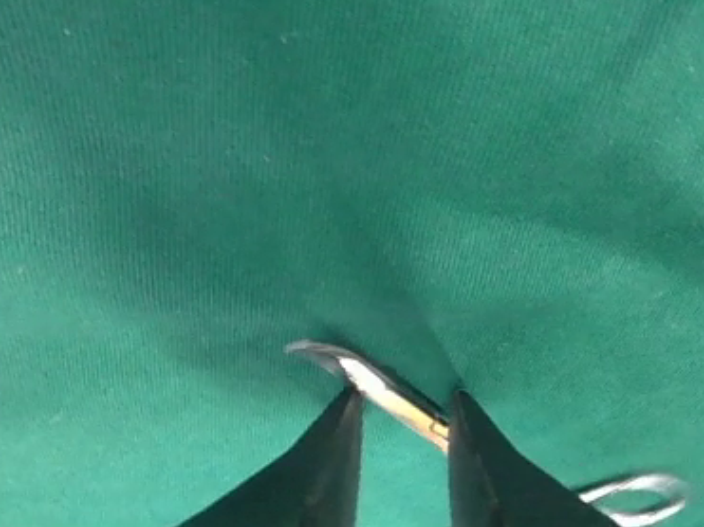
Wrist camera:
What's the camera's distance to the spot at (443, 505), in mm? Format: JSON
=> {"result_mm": 185}
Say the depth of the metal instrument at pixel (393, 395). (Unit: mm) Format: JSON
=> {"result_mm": 140}
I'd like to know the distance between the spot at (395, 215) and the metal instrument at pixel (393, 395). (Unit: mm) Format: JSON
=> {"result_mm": 46}
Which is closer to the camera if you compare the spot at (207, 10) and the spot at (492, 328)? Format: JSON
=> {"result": "spot at (207, 10)"}
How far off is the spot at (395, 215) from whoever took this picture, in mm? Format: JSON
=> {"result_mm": 107}
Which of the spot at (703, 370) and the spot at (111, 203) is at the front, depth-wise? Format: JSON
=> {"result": "spot at (111, 203)"}
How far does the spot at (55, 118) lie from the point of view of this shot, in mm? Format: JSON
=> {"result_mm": 94}
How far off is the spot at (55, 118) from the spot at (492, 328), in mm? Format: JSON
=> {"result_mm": 75}
